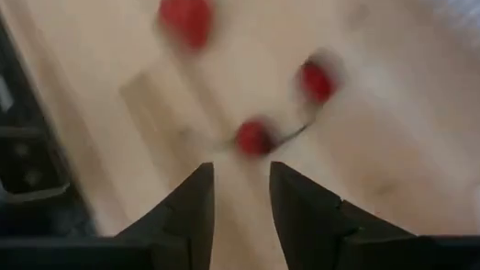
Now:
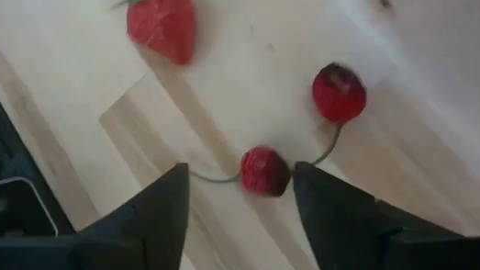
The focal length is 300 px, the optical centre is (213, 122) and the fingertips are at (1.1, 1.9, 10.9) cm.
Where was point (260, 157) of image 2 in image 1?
[251, 129]
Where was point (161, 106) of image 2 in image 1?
[174, 83]
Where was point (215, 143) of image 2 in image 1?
[216, 115]
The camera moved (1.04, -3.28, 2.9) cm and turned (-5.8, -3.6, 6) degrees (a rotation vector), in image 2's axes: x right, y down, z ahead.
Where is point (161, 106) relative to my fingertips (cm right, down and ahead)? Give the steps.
In image 1: (174, 83)
Lens distortion: small
With the camera's turn undone = (174, 83) rotated by (5.8, 3.6, -6) degrees = (187, 55)
Parallax in y = 55 − 106 = -51 px
Pixels from centre = 55 − 122 = -67 px
Depth = (focal length × move down − pixels from centre × move ahead) / parallax = (300 × (-3.28) − (-67) × 2.9) / (-51) = (-984 − (-194.3)) / (-51) = -789.7 / (-51) = 15.5 cm
Right of the camera = (x − centre x) × depth / focal length = (161 − 213) × 15.5 / 300 = -2.7 cm
Down from the camera = (y − centre y) × depth / focal length = (106 − 122) × 15.5 / 300 = -0.8 cm
Offset = (right, down, depth) − fingertips = (-2.7, -0.8, 15.5) − (1.1, 1.9, 10.9) = (-3.8, -2.7, 4.6) cm
Between the fingers? no
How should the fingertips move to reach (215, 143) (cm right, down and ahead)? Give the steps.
In image 1: (216, 115)
Lens distortion: small
With the camera's turn undone = (216, 115) rotated by (5.8, 3.6, -6) degrees = (233, 83)
Parallax in y = 83 − 143 = -60 px
Pixels from centre = 83 − 122 = -39 px
Depth = (focal length × move down − pixels from centre × move ahead) / parallax = (300 × (-3.28) − (-39) × 2.9) / (-60) = (-984 − (-113.1)) / (-60) = -870.9 / (-60) = 14.5 cm
Right of the camera = (x − centre x) × depth / focal length = (215 − 213) × 14.5 / 300 = 0.1 cm
Down from the camera = (y − centre y) × depth / focal length = (143 − 122) × 14.5 / 300 = 1.0 cm
Offset = (right, down, depth) − fingertips = (0.1, 1.0, 14.5) − (1.1, 1.9, 10.9) = (-1.0, -0.9, 3.6) cm
Between the fingers? no
